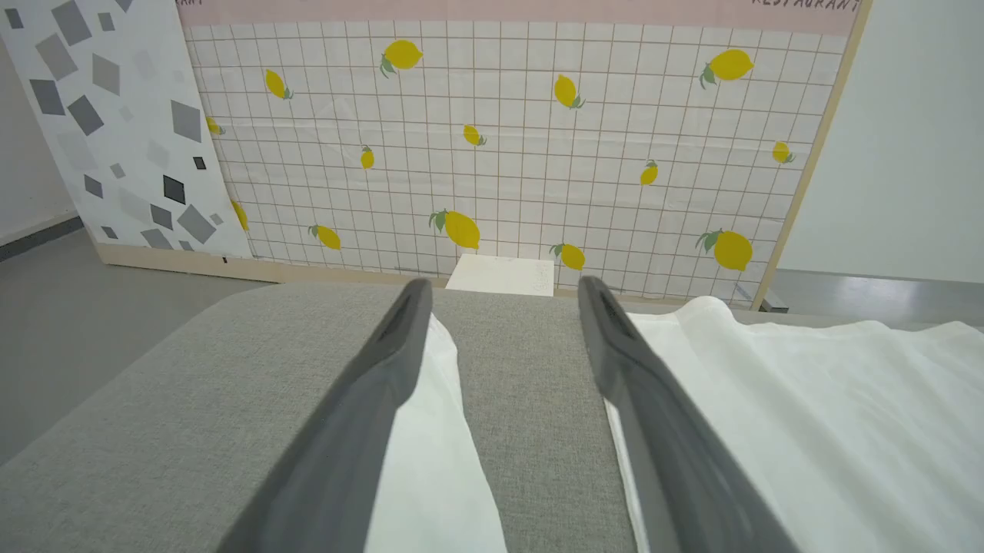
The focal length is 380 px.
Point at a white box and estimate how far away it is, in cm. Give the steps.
Location: (501, 275)
Opposite edges: (453, 271), (553, 279)
Size in the image = √((553 - 453)² + (279 - 271)²) = 100 px
Physical size ≈ 22.3 cm
Distance from the camera = focal length · physical size / size in the image = 380 · 22.3 / 100 = 84.7 cm
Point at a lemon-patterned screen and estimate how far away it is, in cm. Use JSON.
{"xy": [500, 153], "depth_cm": 79.0}
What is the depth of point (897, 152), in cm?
82.6
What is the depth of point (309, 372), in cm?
26.7
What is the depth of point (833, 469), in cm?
19.3
